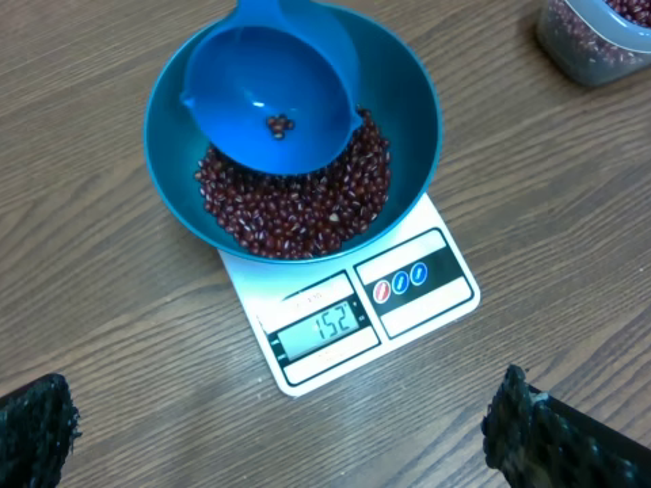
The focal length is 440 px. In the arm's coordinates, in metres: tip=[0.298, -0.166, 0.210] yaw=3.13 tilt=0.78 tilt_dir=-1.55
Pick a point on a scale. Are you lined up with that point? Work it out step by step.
Scale: at (337, 311)
Spot straight below the gripper: (294, 396)
Offset right in the picture ≈ 0.028 m
Offset up in the picture ≈ 0.055 m
Picture right, in the arm's axes = (cos(yaw), sin(yaw)) = (cos(3.13), sin(3.13)) = (-1.000, 0.012)
Picture up, in the arm's axes = (-sin(yaw), cos(yaw)) = (-0.012, -1.000)
Move = offset right * picture right + offset up * picture up = 0.028 * (-1.000, 0.012) + 0.055 * (-0.012, -1.000) = (-0.029, -0.055) m
New position = tip + move = (0.298, -0.166) + (-0.029, -0.055) = (0.269, -0.221) m
Distance to move = sqrt((-0.029)^2 + (-0.055)^2) = 0.062 m
Lined up (within 0.02 m)? 0.062 >= 0.02, so no
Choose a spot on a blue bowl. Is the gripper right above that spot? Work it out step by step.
Blue bowl: at (398, 92)
Spot straight below the gripper: (294, 396)
Offset right in the picture ≈ 0.065 m
Offset up in the picture ≈ 0.183 m
Picture right, in the arm's axes = (cos(yaw), sin(yaw)) = (cos(3.13), sin(3.13)) = (-1.000, 0.012)
Picture up, in the arm's axes = (-sin(yaw), cos(yaw)) = (-0.012, -1.000)
Move = offset right * picture right + offset up * picture up = 0.065 * (-1.000, 0.012) + 0.183 * (-0.012, -1.000) = (-0.067, -0.182) m
New position = tip + move = (0.298, -0.166) + (-0.067, -0.182) = (0.231, -0.348) m
Distance to move = sqrt((-0.067)^2 + (-0.182)^2) = 0.194 m
Lined up (within 0.02 m)? 0.194 >= 0.02, so no
